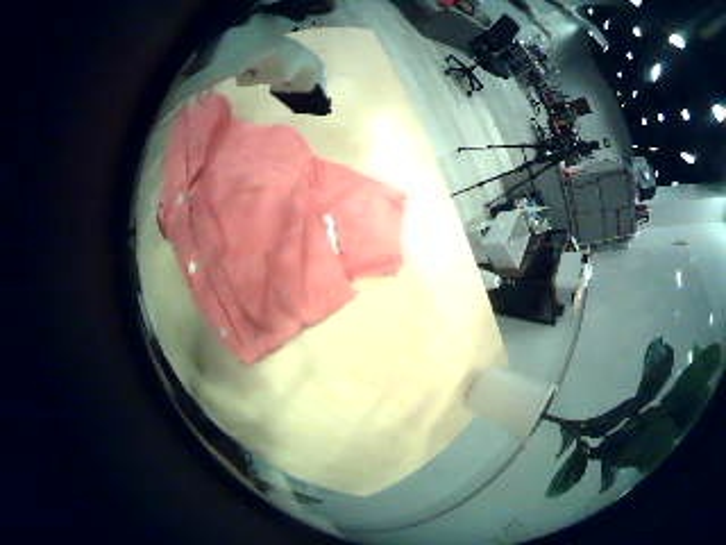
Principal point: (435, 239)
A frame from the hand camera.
Point x=439, y=210 — depth (inches)? Leave out the unit.
14
i need the depth for point x=418, y=271
(Unit: inches) Leave out the unit.
12
Let me know the depth of point x=468, y=180. (Unit: inches) Leave out the unit.
63
What's the camera depth reading for point x=525, y=246 (inches)? Leave out the unit.
52
